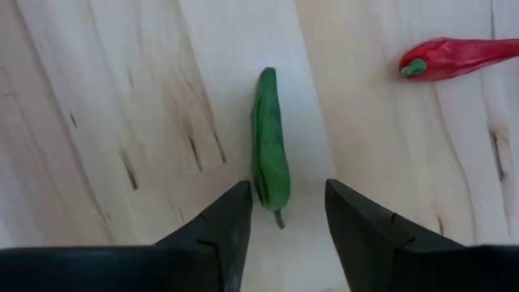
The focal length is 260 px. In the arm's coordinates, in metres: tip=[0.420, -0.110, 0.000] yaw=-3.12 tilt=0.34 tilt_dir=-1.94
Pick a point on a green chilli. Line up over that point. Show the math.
Green chilli: pixel (272, 165)
Spot straight below the gripper: (288, 192)
Error right in the picture ~ -0.009 m
Error up in the picture ~ 0.012 m
Picture right, in the arm's axes = (cos(yaw), sin(yaw)) = (cos(-3.12), sin(-3.12)) = (-1.000, -0.022)
Picture up, in the arm's axes = (-sin(yaw), cos(yaw)) = (0.022, -1.000)
Move = error right * picture right + error up * picture up = -0.009 * (-1.000, -0.022) + 0.012 * (0.022, -1.000) = (0.009, -0.012) m
Target = tip + move = (0.420, -0.110) + (0.009, -0.012) = (0.429, -0.122) m
Distance to move = sqrt(0.009**2 + (-0.012)**2) = 0.015 m
Already lined up (within 0.02 m)? 0.015 < 0.02, so yes
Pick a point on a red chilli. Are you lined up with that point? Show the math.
Red chilli: pixel (458, 55)
Spot straight below the gripper: (288, 192)
Error right in the picture ~ 0.067 m
Error up in the picture ~ 0.056 m
Picture right, in the arm's axes = (cos(yaw), sin(yaw)) = (cos(-3.12), sin(-3.12)) = (-1.000, -0.022)
Picture up, in the arm's axes = (-sin(yaw), cos(yaw)) = (0.022, -1.000)
Move = error right * picture right + error up * picture up = 0.067 * (-1.000, -0.022) + 0.056 * (0.022, -1.000) = (-0.066, -0.057) m
Target = tip + move = (0.420, -0.110) + (-0.066, -0.057) = (0.354, -0.167) m
Distance to move = sqrt((-0.066)**2 + (-0.057)**2) = 0.087 m
Lined up (within 0.02 m)? 0.087 >= 0.02, so no
